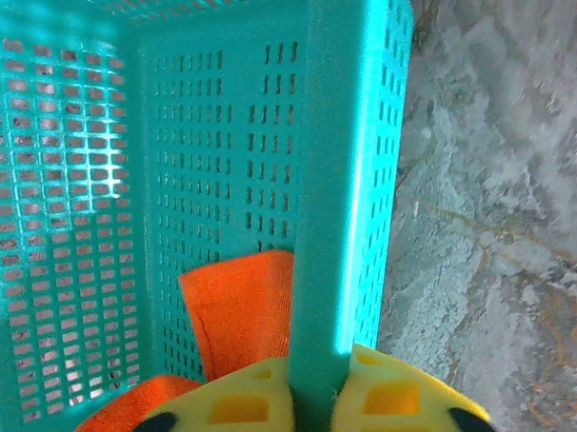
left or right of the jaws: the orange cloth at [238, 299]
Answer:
Left.
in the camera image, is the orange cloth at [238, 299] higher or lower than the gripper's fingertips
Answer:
Higher.
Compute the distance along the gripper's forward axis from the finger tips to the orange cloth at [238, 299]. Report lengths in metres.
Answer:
Around 0.108 m.
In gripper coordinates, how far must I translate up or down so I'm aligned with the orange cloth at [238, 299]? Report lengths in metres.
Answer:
Down: 0.057 m.
